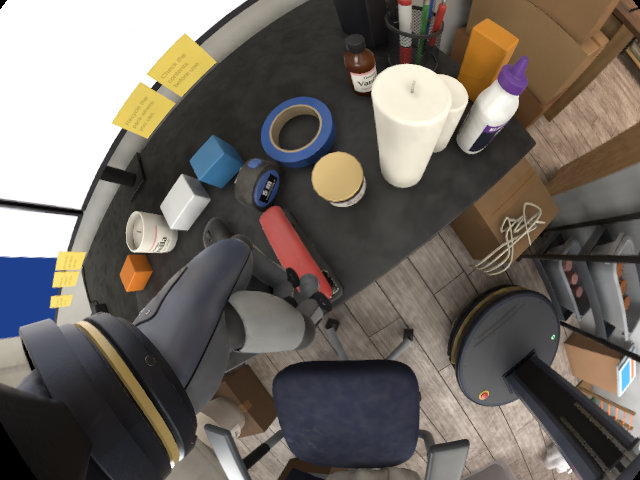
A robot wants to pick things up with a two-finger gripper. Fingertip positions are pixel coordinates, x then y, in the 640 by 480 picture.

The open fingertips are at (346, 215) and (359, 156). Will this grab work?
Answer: No

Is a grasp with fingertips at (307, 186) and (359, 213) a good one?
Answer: Yes

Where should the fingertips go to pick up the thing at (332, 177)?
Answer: [[328, 214], [342, 151]]

